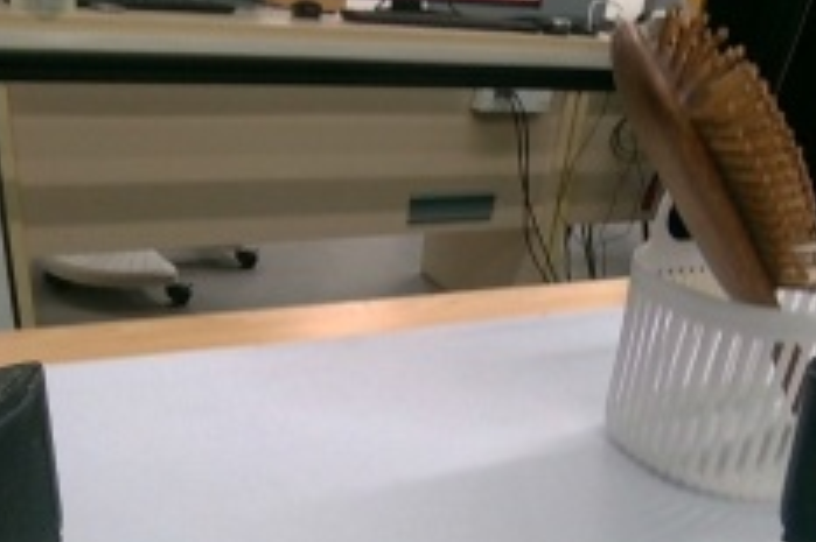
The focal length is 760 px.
After a horizontal flip of this frame, like a selfie preview, where would the wooden paddle hairbrush appear: left or right?

left

Is the horizontal gap from the wooden paddle hairbrush to the left edge bigger than half the image width?

yes

